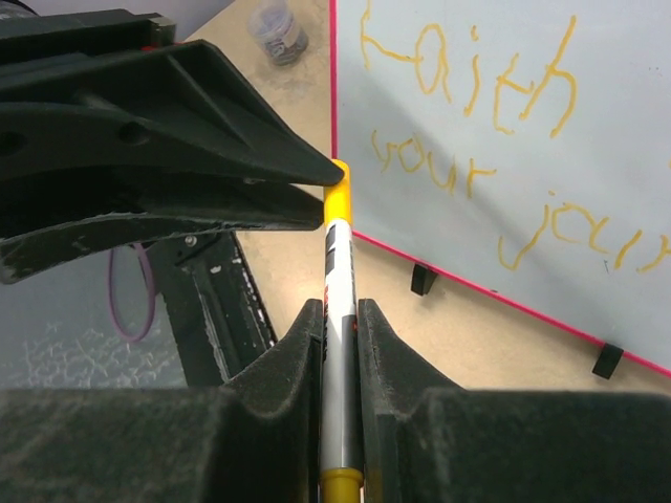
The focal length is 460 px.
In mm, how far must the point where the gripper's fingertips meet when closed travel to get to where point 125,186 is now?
94

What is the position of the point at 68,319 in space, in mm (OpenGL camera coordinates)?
(-353, -90, -606)

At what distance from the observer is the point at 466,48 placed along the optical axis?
0.950 feet

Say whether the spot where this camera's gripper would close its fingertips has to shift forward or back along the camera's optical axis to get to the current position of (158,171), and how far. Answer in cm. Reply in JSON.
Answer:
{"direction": "forward", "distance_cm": 3.2}

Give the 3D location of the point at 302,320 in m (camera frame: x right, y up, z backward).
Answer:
(-0.008, -0.018, -0.117)

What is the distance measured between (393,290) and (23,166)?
13.83 inches

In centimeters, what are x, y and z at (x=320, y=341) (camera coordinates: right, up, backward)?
(-0.4, -2.1, -10.7)

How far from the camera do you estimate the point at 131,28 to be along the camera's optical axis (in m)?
0.171

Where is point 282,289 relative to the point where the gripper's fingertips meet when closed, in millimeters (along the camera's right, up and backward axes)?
(-59, -24, -347)

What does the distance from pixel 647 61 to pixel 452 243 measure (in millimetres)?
184

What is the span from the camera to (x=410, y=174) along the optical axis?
36.9 centimetres

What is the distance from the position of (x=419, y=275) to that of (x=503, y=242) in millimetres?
83

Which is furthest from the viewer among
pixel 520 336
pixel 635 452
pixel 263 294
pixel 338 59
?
pixel 263 294

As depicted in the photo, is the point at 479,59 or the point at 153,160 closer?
the point at 153,160

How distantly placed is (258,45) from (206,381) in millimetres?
414

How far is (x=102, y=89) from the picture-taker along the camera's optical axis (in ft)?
0.487

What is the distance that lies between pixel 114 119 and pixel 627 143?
26.6 cm

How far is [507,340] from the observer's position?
0.390 meters

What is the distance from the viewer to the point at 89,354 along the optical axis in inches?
22.48

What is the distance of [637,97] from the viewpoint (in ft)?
0.803

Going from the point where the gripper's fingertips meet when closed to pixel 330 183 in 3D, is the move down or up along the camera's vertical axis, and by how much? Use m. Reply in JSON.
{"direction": "up", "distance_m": 0.045}

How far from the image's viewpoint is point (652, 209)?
26.8 cm

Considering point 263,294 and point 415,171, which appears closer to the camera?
point 415,171

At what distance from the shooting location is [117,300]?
0.579 m

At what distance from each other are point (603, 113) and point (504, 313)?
19.3cm

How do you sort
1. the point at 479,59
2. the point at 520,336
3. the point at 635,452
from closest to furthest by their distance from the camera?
the point at 635,452, the point at 479,59, the point at 520,336

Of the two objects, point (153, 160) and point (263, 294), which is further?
point (263, 294)
